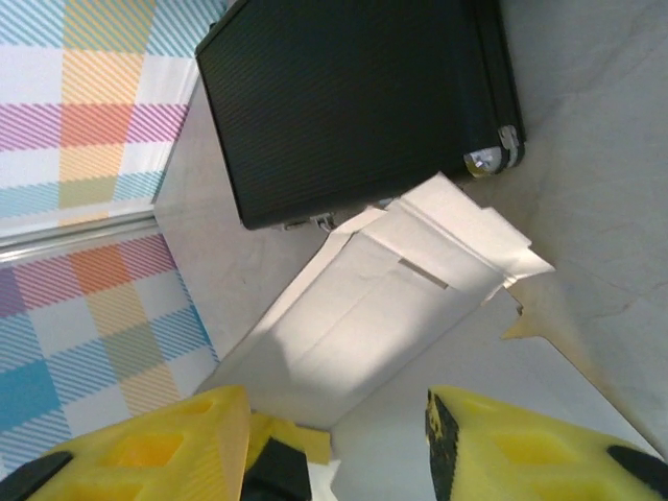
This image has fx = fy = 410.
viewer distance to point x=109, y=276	79 cm
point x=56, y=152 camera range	58 cm
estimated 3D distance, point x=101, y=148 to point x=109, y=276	28 cm
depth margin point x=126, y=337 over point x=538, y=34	50 cm
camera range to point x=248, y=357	30 cm
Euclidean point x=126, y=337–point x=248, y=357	56 cm
